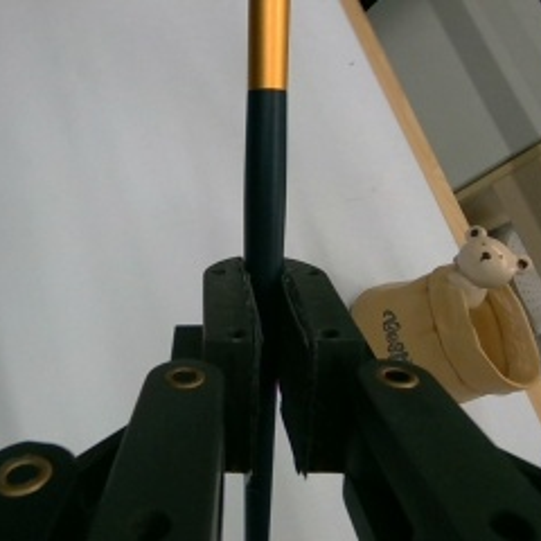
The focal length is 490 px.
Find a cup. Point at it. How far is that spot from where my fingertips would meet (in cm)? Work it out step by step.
Where the fingertips would meet: pixel (256, 298), depth ≈ 11.2 cm
Cup: pixel (445, 339), depth ≈ 25.5 cm
Forward = object depth − fingertip depth = 25.5 − 11.2 = 14.3 cm
Right of the fingertips ≈ 11.0 cm
Down from the fingertips ≈ 3.0 cm
Straight-line distance = √(forward² + right² + down²) = √(14.3² + 11.0² + 3.0²) = 18.3 cm
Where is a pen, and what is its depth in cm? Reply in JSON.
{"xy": [267, 170], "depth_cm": 9.4}
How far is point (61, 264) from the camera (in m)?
0.220
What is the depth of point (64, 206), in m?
0.234
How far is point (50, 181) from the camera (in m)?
0.235
